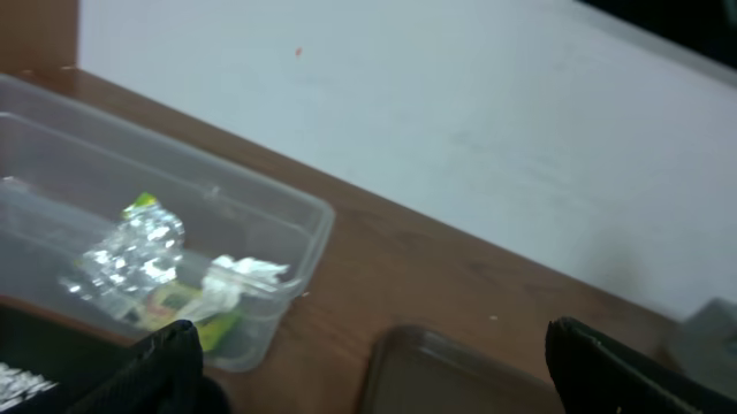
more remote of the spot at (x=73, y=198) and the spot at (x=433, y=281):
the spot at (x=433, y=281)
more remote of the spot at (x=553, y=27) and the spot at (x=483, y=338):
the spot at (x=553, y=27)
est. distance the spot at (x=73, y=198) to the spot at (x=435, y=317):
39.6 cm
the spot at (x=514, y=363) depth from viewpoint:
40.5 cm
